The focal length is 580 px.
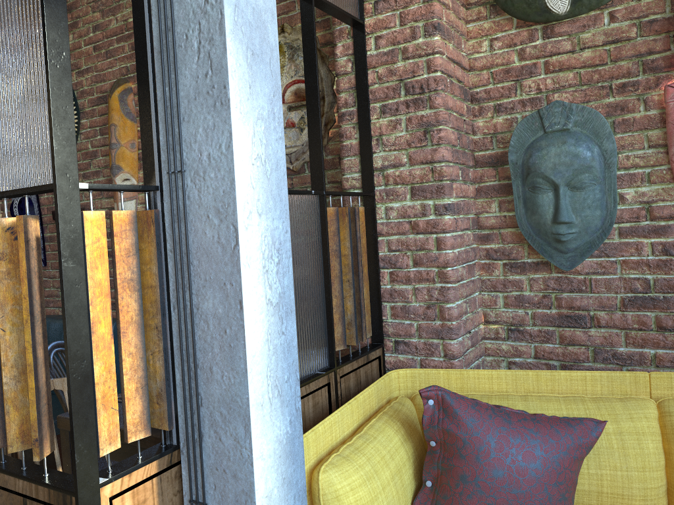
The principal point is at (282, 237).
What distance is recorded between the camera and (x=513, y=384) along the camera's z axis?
2027mm

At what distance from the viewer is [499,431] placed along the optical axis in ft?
5.41

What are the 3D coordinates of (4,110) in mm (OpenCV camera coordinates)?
(-583, -267, 1216)

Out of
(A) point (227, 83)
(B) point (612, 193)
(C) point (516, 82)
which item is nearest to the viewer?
(A) point (227, 83)

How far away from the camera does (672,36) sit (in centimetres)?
202

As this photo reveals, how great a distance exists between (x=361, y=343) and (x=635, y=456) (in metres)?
0.98

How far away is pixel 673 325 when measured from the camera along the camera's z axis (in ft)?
6.72

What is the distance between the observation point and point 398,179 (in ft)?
7.26

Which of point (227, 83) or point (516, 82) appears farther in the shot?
point (516, 82)

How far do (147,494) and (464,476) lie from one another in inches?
35.2

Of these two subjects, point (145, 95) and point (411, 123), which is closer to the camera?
point (145, 95)

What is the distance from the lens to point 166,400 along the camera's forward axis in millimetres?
1306

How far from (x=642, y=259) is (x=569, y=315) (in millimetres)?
324

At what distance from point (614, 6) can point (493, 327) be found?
1287mm

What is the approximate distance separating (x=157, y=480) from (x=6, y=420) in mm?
349

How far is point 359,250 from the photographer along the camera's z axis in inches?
84.1

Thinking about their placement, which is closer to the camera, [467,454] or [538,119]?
[467,454]

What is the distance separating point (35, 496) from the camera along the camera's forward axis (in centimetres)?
119

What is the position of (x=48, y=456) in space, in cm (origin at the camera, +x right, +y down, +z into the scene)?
(-127, 119, 316)

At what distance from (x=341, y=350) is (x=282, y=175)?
5.39 feet

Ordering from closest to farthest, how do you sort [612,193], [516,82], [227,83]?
[227,83], [612,193], [516,82]

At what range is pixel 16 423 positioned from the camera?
1236mm

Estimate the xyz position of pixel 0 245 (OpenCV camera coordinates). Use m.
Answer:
(-0.59, 0.02, 1.23)
